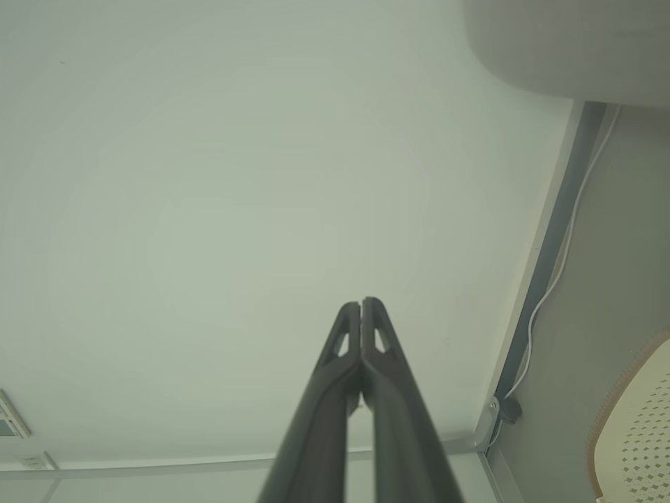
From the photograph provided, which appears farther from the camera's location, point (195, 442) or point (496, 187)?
point (195, 442)

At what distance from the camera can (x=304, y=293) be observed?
2.474 ft

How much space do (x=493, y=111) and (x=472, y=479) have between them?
3.138 ft

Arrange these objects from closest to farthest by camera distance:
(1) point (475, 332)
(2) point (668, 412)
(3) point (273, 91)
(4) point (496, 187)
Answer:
(2) point (668, 412) → (3) point (273, 91) → (4) point (496, 187) → (1) point (475, 332)

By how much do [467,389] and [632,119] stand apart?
2.351 feet

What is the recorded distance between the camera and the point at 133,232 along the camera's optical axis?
677 mm

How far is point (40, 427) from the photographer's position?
2.841 feet

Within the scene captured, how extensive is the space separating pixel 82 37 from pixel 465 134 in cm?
63.8

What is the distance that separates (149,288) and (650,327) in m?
0.92

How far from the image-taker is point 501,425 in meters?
0.94

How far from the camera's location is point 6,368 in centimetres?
78.8

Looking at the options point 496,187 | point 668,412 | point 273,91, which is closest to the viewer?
point 668,412

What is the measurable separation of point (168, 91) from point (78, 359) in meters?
0.63

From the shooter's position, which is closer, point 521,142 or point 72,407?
point 521,142

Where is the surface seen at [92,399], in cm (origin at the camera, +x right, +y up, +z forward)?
(-59.7, -36.4, 83.9)

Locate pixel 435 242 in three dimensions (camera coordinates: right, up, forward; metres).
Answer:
(0.210, 0.021, 0.721)

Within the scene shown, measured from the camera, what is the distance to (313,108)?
0.61 meters

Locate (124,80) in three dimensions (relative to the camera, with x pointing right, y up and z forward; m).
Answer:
(-0.332, 0.269, 0.574)

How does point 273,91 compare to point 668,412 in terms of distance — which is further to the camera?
point 273,91

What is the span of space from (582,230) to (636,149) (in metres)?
0.18

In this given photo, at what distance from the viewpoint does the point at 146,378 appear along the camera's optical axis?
82.4 centimetres

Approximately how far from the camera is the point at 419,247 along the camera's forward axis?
28.52 inches

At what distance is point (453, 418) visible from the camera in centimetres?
95.1
